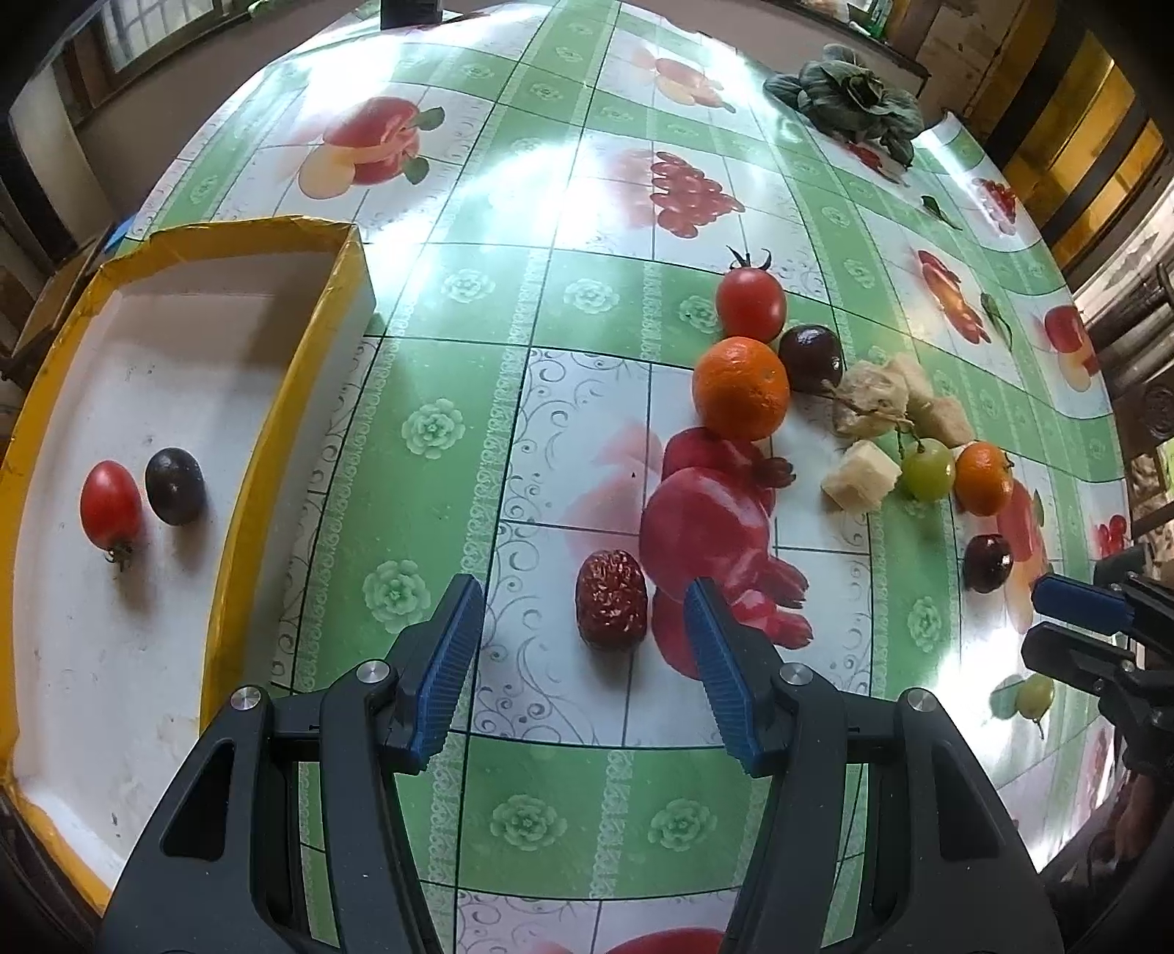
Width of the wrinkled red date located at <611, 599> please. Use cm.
2.1 cm

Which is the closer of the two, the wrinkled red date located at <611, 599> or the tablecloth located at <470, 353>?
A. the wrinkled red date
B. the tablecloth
A. the wrinkled red date

